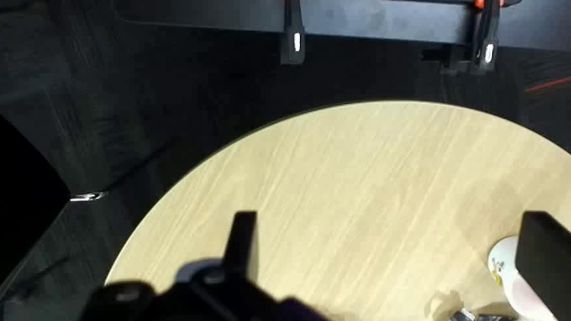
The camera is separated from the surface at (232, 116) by 1.39 m.
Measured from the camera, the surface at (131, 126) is 1.39 m away.
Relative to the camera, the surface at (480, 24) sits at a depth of 0.53 m.
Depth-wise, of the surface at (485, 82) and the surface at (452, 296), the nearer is the surface at (452, 296).
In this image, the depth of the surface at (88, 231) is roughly 1.46 m.
